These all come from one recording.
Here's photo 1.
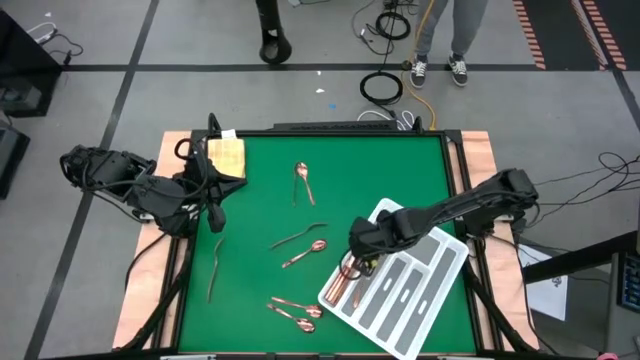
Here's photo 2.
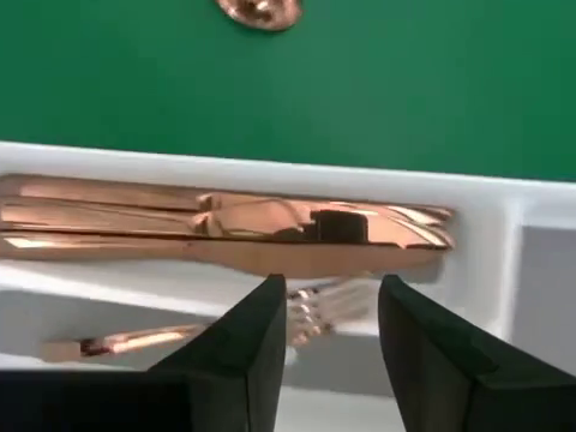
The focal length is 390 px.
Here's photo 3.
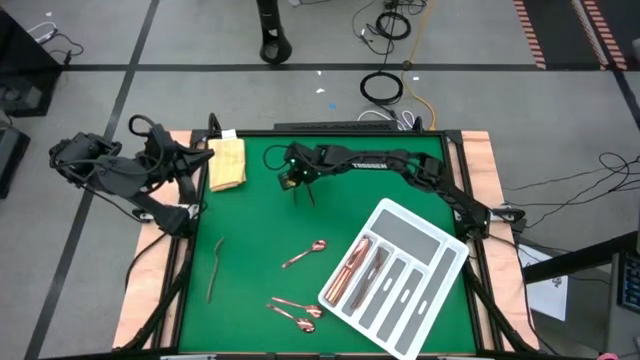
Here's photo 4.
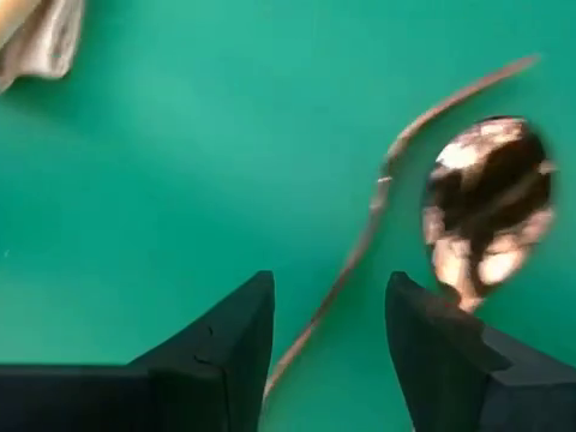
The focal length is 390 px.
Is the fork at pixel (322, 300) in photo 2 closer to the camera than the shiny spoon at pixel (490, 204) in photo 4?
no
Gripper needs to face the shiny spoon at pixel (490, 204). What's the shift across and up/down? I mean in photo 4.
2 inches to the right / 1 inch up
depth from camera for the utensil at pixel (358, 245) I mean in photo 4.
6 inches
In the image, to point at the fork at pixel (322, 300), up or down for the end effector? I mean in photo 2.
down
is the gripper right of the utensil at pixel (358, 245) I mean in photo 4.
no
